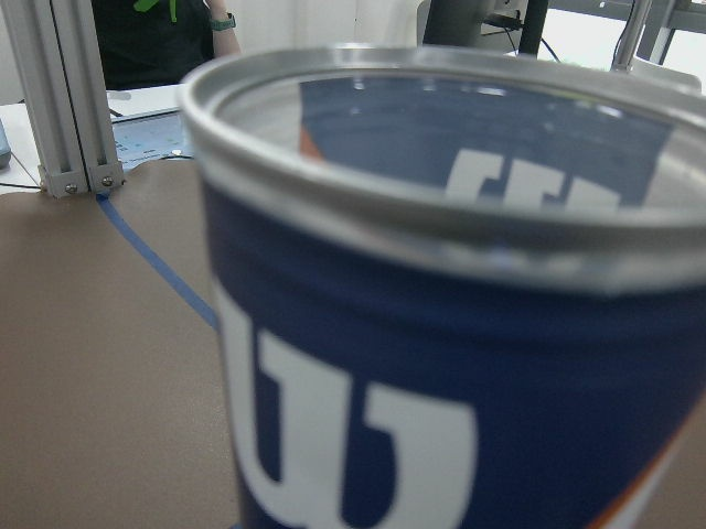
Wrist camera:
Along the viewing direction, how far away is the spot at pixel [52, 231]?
About 43.0 cm.
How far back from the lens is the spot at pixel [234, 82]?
About 22.3 cm.
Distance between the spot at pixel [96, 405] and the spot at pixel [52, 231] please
About 21.1 cm.
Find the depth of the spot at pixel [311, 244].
About 11.0 cm.
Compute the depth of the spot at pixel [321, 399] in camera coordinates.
About 11.8 cm.
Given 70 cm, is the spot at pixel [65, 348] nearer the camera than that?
Yes.
